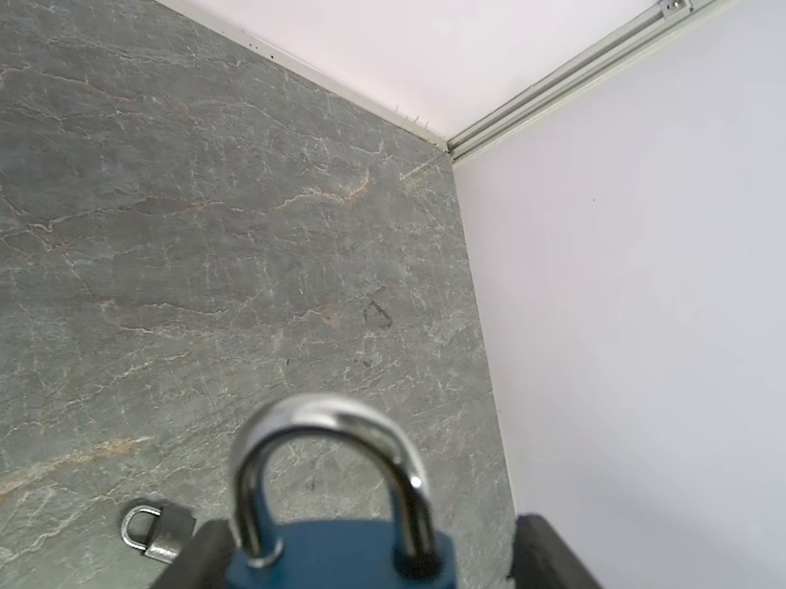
With focus locked on the grey padlock located at <171, 528>, does the silver shackle sit in front of the focus or behind the focus? Return JSON.
Answer: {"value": "in front of the focus"}
If pixel rows were numbered from the bottom of the photo upward, which of the blue padlock located at <347, 587> or the silver shackle would sit on a lower-numbered row? Return JSON.
Answer: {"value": "the blue padlock"}
If I want to set a napkin beside the grey padlock located at <171, 528> on the side facing the silver shackle, which side of the grey padlock located at <171, 528> is that in the image, right or left? Return JSON.
Answer: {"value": "right"}
If the silver shackle were moved slightly rightward in the frame, would it get farther from the grey padlock located at <171, 528> in the image? Return JSON.
Answer: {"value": "yes"}
Cropping in from just one edge, from which edge, bottom or top, would the grey padlock located at <171, 528> survive longer than the silver shackle? Return JSON.
Answer: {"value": "top"}
